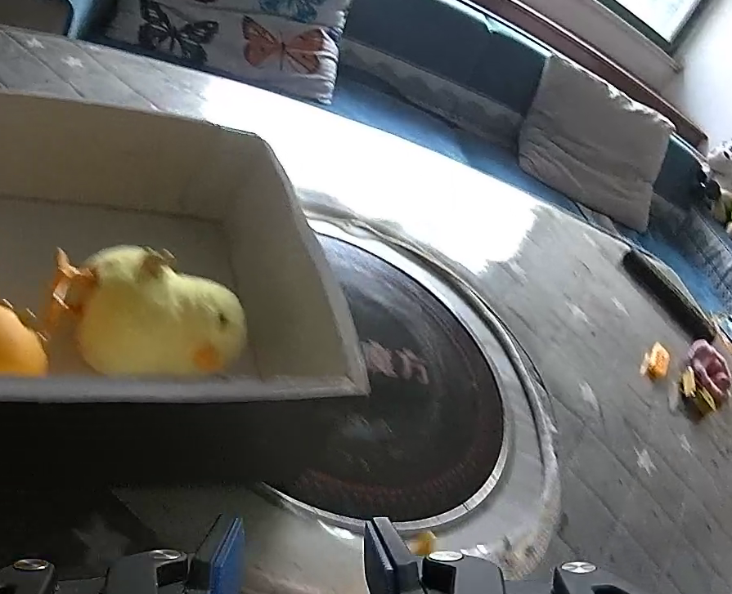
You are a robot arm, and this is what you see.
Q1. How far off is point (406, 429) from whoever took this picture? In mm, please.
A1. approx. 330 mm

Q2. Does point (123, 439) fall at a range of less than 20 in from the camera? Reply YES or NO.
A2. YES

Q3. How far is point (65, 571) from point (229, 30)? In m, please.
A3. approx. 1.472 m

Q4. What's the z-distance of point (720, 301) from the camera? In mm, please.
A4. approx. 2002 mm

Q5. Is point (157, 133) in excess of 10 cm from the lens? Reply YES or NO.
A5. YES

